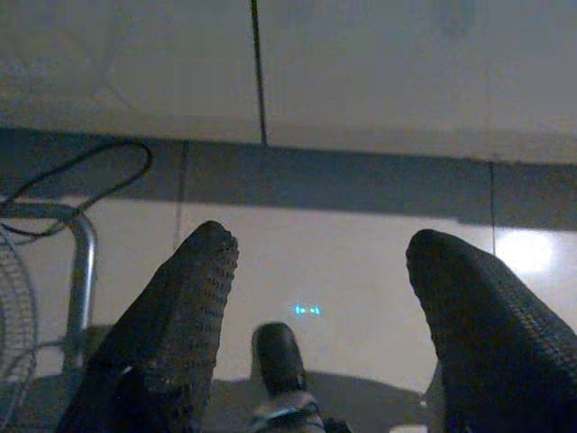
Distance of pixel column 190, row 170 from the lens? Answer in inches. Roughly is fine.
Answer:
26 inches
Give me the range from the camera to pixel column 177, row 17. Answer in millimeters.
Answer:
317 millimeters
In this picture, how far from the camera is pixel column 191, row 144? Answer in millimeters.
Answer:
659 millimeters
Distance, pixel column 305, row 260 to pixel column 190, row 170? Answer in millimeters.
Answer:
259 millimeters
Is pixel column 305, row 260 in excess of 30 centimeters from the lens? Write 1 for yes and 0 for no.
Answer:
1
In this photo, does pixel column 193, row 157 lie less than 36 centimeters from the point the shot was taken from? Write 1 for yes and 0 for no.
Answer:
0
